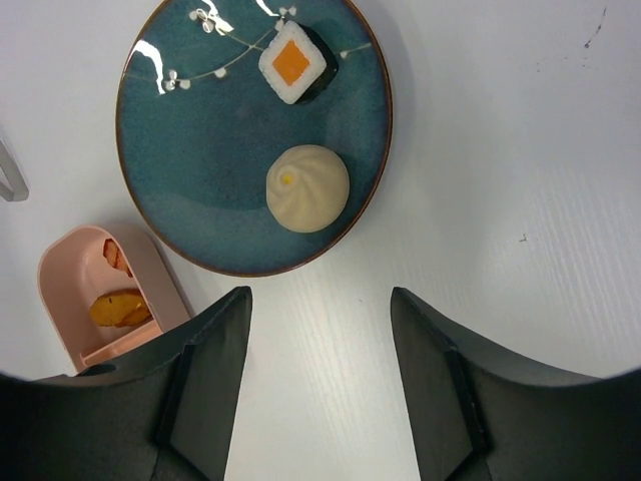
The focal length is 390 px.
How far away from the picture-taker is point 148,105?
303 millimetres

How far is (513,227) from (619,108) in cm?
9.1

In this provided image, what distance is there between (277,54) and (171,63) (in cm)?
9.5

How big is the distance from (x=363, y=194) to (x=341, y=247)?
51 mm

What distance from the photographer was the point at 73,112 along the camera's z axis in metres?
0.350

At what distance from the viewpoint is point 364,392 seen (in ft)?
0.982

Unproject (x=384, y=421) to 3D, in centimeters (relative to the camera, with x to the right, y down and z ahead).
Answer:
(4.5, 13.4, 29.7)

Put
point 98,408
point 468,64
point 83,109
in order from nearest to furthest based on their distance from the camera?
point 98,408, point 468,64, point 83,109

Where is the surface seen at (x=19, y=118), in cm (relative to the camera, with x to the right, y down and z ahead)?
(-29.1, -12.0, 37.0)

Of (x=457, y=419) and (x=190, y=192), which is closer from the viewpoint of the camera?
(x=457, y=419)

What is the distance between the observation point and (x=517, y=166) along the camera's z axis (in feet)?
0.825

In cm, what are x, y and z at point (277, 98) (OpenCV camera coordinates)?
(-3.4, -10.7, 28.6)

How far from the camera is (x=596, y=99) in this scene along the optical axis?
23.5 cm

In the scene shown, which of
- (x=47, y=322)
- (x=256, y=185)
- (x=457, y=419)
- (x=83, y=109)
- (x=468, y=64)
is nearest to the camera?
(x=457, y=419)

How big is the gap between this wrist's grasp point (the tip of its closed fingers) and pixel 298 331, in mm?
168

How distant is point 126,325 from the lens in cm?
33.8

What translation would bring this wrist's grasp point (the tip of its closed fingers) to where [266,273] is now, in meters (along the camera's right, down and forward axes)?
(-0.039, 0.001, 0.131)

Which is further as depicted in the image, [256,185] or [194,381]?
[256,185]

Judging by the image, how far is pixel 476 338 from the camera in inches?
3.70

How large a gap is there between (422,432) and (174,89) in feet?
0.973

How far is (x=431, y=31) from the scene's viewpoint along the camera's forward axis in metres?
0.257

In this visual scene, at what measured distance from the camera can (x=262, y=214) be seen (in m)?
0.295

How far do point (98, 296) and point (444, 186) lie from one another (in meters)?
0.318

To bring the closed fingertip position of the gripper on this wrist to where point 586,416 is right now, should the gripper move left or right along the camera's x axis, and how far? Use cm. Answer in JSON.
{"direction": "right", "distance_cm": 3.2}

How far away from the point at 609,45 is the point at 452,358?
0.250 meters

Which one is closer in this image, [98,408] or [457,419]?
[98,408]

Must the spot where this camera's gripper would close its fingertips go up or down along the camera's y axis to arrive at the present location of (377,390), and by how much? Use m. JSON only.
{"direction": "down", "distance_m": 0.091}
